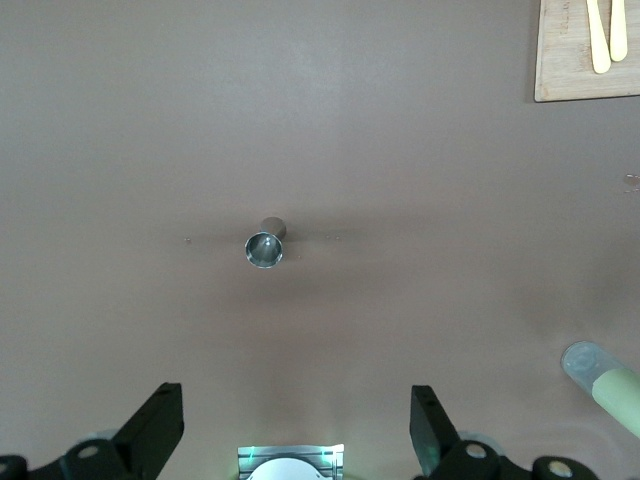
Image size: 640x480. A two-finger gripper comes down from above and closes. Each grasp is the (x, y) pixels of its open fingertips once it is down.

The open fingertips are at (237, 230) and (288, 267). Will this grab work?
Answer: Yes

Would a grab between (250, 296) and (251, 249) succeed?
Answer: No

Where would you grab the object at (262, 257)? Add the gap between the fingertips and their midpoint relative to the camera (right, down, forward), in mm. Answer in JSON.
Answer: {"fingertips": [[241, 236], [289, 254]], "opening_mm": 68, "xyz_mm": [-78, 2, 521]}

